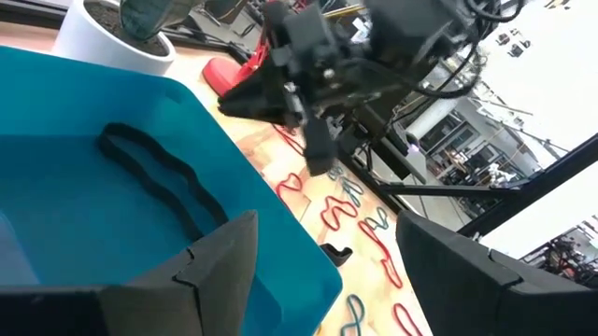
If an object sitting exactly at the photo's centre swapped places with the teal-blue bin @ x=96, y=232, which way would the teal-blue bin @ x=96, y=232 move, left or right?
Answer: right
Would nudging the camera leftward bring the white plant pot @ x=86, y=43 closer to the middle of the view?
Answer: yes
